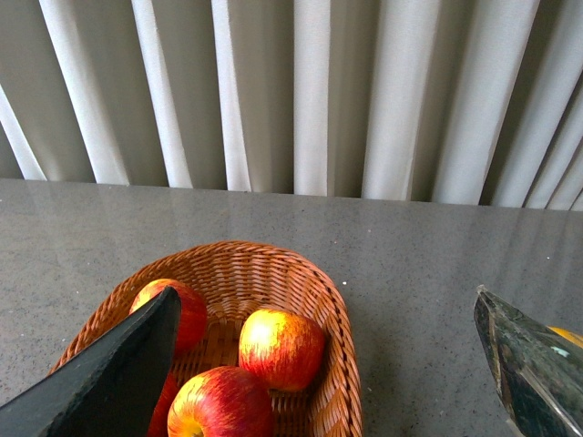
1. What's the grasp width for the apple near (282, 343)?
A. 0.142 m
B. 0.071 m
B. 0.071 m
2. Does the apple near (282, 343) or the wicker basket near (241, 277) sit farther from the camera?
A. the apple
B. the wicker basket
B. the wicker basket
